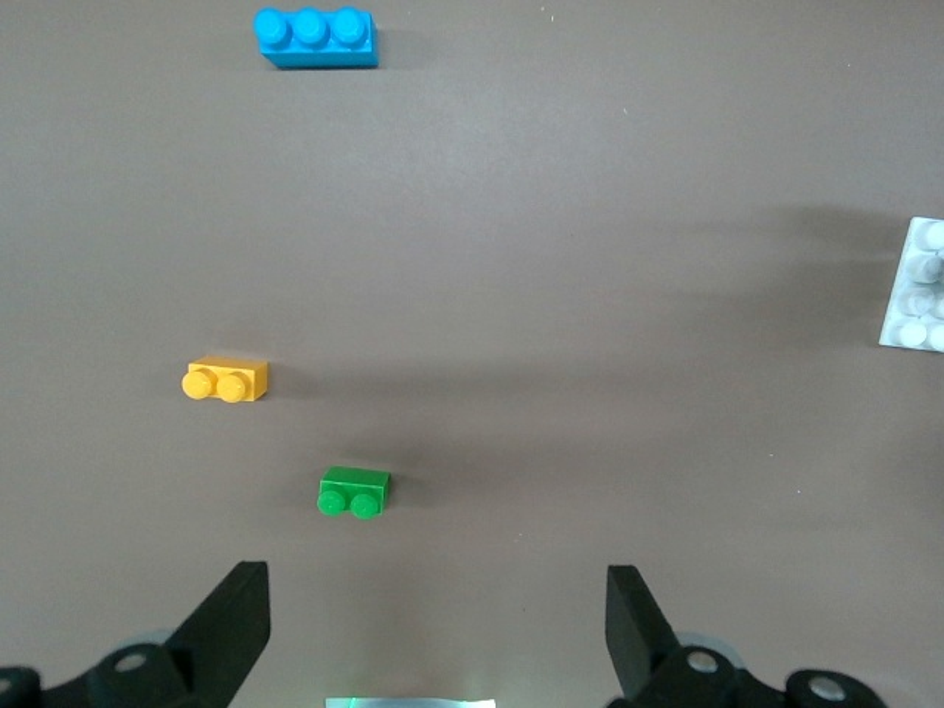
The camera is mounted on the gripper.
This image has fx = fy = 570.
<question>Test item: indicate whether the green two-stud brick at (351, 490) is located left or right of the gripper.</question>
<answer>left</answer>
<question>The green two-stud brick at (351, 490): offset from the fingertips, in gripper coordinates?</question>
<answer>left 113 mm; down 100 mm; forward 389 mm</answer>
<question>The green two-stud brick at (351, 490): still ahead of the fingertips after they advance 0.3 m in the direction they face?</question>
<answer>yes</answer>
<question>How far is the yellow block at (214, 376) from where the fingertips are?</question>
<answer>439 mm</answer>
